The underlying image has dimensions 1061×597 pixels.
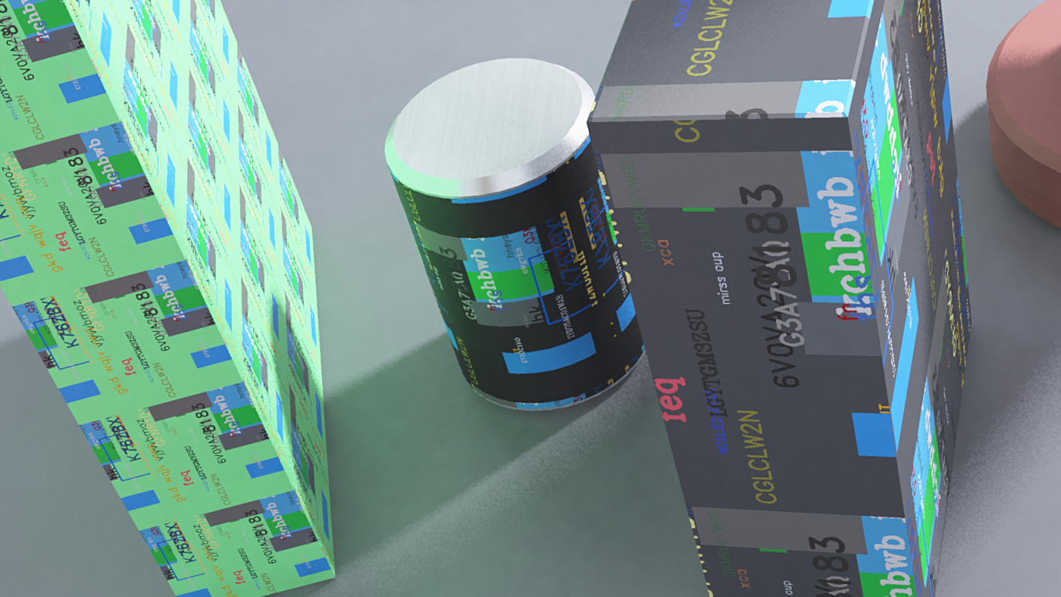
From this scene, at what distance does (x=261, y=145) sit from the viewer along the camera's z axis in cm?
71.0

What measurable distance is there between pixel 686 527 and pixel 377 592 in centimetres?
10.7

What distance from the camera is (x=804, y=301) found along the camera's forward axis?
45.8 cm

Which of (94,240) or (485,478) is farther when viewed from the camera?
(485,478)

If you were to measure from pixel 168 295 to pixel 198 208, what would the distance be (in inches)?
1.55

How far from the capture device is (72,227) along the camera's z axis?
52.1cm

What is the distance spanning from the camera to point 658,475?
0.632 meters

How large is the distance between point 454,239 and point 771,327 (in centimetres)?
17.2

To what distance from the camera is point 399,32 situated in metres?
0.879

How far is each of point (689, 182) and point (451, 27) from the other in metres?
0.450

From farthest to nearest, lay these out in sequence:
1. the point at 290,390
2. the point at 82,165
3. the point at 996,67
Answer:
the point at 996,67 > the point at 290,390 > the point at 82,165

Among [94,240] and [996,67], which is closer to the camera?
[94,240]

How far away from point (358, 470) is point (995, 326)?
23.4cm

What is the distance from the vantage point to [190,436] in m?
0.579

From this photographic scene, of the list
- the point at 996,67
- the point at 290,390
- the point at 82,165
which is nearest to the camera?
the point at 82,165

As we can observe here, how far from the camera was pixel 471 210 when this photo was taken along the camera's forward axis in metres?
0.600

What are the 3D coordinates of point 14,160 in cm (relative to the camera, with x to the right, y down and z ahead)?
(-14.2, -3.8, 50.4)

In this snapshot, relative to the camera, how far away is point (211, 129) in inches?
24.46

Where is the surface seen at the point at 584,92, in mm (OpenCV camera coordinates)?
(18, -70, 619)

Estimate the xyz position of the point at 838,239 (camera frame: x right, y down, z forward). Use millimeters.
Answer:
(74, -14, 440)

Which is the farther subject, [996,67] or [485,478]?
[996,67]

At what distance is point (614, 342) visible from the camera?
2.142 ft

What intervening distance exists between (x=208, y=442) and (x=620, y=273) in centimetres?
15.7
